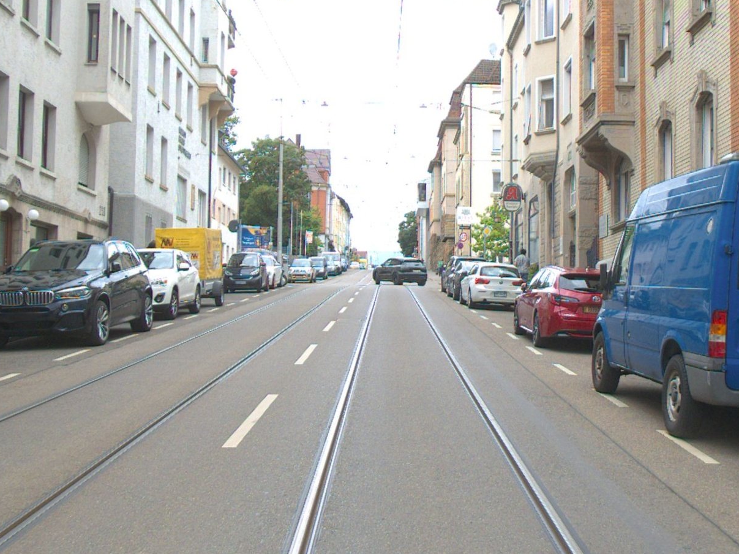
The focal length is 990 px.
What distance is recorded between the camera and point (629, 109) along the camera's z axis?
2444cm

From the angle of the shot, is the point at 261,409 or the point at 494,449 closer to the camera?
the point at 494,449

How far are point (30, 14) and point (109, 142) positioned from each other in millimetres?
6798

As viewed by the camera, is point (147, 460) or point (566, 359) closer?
point (147, 460)

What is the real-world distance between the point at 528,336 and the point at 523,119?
26259 mm

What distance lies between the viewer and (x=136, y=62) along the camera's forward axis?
3513cm

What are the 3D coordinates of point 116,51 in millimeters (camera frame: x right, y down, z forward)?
(-7417, -6308, 29149)

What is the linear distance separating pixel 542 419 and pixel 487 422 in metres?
0.61

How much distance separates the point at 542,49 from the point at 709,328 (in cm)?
2945

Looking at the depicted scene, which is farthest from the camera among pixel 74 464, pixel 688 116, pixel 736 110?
pixel 688 116

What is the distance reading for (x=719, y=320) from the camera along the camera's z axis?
7.95 metres

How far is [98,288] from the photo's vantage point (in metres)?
16.4

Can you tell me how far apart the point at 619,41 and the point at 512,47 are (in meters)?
24.2

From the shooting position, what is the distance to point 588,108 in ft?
86.4

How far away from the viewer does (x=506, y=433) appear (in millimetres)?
8712

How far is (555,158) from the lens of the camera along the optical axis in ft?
117

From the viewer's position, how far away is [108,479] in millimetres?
6761

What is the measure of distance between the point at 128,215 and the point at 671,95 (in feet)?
66.6

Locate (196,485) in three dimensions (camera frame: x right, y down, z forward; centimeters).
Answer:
(-115, 132, 664)

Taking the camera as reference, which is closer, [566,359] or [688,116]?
[566,359]

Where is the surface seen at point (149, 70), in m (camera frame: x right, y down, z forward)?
(-8.05, -7.21, 36.42)

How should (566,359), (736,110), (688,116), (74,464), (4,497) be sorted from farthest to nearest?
(688,116) > (736,110) > (566,359) > (74,464) > (4,497)

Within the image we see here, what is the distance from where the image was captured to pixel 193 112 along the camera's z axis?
4487cm
